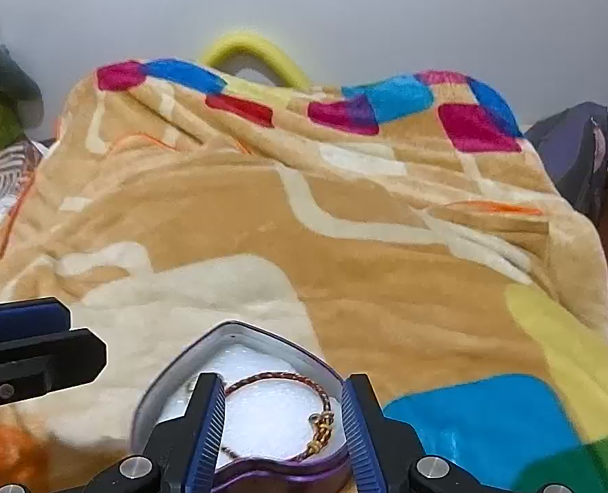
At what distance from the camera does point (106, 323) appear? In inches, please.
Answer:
10.5 in, roughly.
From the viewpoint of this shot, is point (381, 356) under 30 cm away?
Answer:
yes
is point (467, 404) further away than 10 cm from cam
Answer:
yes
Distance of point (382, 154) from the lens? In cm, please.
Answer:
That's 58.8 cm.
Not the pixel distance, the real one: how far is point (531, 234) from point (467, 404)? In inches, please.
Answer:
10.0 in or so.
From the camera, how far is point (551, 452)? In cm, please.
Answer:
It's about 17.0 cm away.
